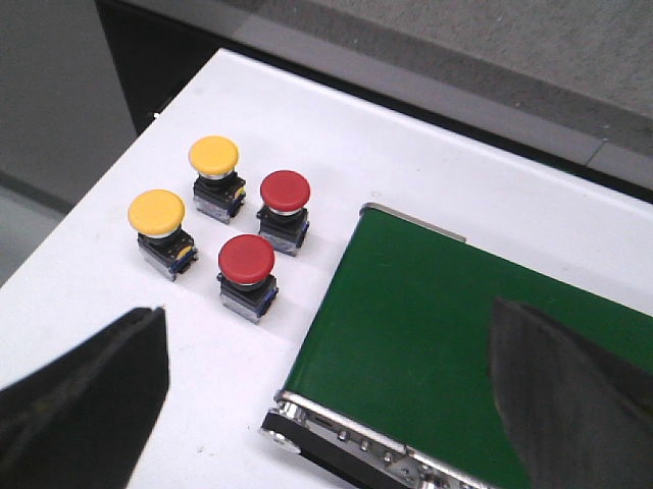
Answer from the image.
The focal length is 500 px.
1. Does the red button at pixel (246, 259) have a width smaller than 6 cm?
yep
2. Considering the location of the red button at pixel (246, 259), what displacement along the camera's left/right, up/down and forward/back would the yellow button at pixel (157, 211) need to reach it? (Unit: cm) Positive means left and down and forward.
(-6.4, 3.3, -1.4)
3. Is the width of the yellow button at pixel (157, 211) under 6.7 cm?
yep
